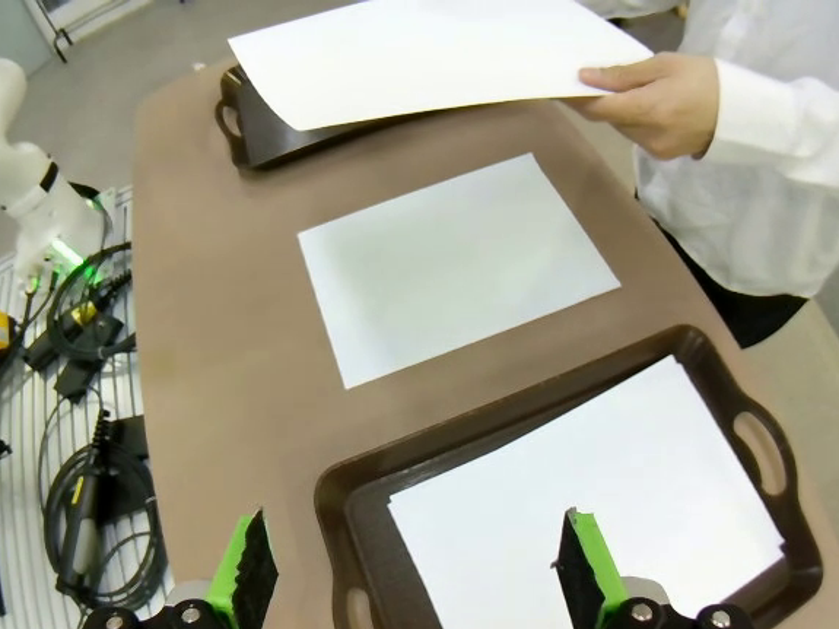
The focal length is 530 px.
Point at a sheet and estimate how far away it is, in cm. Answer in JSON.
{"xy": [425, 273], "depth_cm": 54.3}
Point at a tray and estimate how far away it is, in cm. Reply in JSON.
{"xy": [372, 565], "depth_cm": 42.0}
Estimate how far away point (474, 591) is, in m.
0.400
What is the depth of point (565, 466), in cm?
43.4
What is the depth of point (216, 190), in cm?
64.4
